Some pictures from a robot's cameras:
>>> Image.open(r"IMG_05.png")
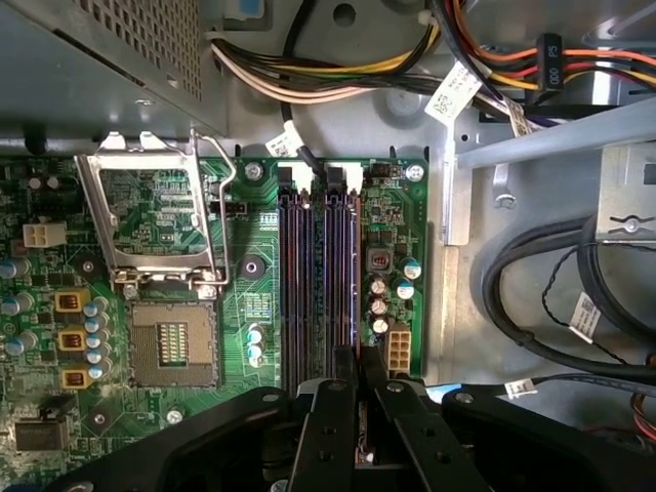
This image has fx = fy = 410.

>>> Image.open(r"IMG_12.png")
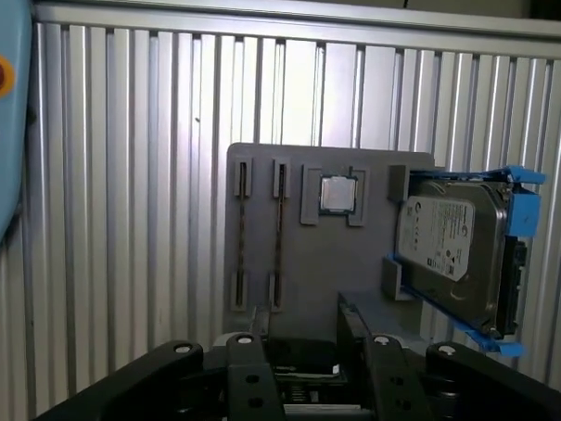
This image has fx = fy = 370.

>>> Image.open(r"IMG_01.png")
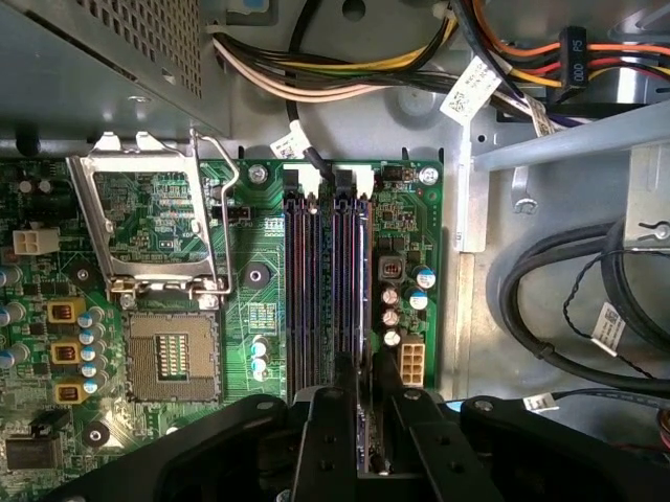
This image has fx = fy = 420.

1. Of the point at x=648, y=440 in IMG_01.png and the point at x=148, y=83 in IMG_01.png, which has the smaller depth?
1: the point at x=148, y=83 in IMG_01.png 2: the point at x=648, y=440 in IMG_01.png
1: the point at x=148, y=83 in IMG_01.png
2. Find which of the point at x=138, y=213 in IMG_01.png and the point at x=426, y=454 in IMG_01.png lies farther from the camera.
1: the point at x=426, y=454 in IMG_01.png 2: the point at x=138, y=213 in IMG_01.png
2: the point at x=138, y=213 in IMG_01.png
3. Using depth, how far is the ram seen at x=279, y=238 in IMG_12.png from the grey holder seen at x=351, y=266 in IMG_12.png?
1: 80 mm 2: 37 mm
1: 80 mm
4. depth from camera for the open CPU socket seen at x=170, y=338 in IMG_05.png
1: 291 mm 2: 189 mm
2: 189 mm
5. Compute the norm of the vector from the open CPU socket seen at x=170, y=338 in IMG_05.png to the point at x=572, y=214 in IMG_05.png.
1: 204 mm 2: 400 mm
1: 204 mm
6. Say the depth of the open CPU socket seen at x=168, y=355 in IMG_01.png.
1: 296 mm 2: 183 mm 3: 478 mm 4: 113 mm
2: 183 mm
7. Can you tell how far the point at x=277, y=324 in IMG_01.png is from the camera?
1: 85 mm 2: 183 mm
2: 183 mm
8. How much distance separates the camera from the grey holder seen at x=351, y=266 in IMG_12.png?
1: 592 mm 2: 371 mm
2: 371 mm
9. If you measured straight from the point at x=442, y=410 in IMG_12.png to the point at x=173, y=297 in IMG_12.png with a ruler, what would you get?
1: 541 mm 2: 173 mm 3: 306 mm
3: 306 mm
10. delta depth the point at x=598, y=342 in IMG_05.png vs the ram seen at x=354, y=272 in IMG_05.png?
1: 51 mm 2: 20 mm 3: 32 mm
3: 32 mm
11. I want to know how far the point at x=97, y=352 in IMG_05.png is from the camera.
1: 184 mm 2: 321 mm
1: 184 mm
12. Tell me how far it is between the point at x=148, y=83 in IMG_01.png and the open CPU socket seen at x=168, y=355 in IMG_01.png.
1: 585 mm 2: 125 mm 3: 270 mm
2: 125 mm
